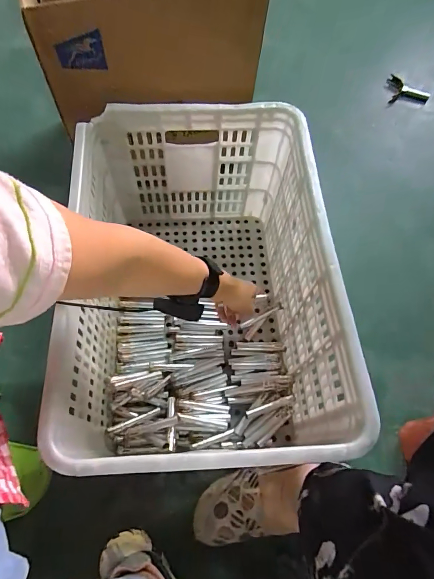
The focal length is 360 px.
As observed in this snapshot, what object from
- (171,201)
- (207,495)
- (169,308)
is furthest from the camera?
(171,201)

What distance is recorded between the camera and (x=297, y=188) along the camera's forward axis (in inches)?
22.17

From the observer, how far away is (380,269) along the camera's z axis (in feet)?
2.744

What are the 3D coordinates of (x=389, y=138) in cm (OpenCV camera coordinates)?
(44.3, -39.1, 95.7)

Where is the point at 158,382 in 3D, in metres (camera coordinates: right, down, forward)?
(-0.103, 0.161, 0.614)

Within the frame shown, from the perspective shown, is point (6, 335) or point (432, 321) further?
point (432, 321)

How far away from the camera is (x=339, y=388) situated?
44.6 cm

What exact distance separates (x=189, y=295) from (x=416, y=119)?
2.888 ft

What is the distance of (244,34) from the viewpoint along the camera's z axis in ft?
2.165

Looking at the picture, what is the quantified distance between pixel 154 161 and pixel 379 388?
0.603 meters

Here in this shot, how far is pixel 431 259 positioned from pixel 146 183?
63.4 centimetres

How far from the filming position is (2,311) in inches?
8.74

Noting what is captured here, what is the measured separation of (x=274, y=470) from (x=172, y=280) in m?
0.363

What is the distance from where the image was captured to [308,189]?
52.4cm

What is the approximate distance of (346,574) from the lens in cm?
24.3

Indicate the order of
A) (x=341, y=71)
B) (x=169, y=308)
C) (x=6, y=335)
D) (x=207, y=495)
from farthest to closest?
(x=341, y=71) → (x=6, y=335) → (x=207, y=495) → (x=169, y=308)

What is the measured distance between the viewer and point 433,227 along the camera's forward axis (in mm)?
839

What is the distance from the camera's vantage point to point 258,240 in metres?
0.795

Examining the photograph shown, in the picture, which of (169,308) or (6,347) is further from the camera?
(6,347)

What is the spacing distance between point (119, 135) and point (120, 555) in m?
0.639

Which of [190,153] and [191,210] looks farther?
[191,210]

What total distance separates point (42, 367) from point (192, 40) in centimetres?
67.1

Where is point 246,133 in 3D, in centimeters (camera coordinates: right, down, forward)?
(4.9, -26.6, 62.0)
